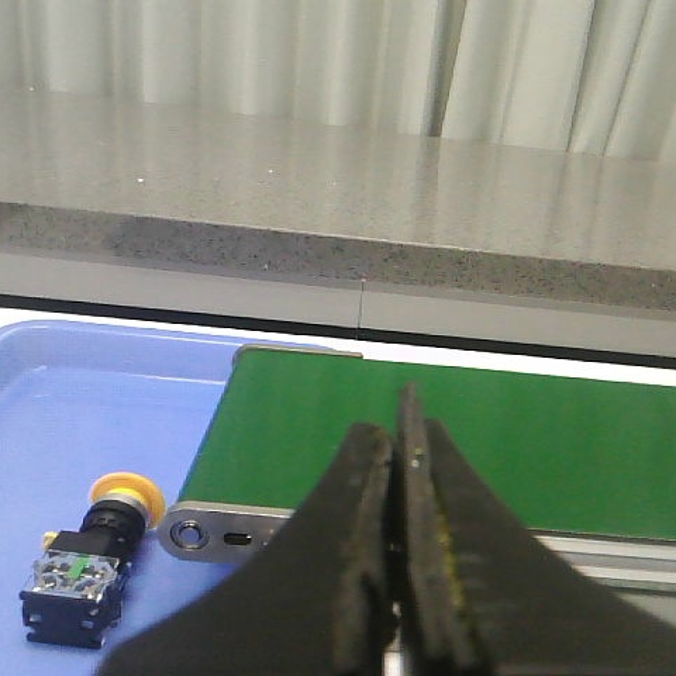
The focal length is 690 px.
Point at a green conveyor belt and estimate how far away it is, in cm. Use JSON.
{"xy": [534, 444], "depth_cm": 36.3}
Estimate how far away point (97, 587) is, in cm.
29.7
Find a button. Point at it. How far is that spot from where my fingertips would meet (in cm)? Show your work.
Where the fingertips would meet: pixel (391, 507), depth ~ 11.6 cm
Button: pixel (89, 554), depth ~ 31.2 cm
Ahead = object depth - fingertip depth = 31.2 - 11.6 = 19.6 cm
Right of the fingertips ~ -13.5 cm
Down from the fingertips ~ 7.6 cm
Distance = sqrt(ahead**2 + right**2 + down**2) = sqrt(19.6**2 + (-13.5)**2 + 7.6**2) = 25.0 cm
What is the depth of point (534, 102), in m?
1.04
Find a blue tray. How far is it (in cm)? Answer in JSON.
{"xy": [41, 423], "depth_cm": 44.6}
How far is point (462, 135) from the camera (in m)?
1.07
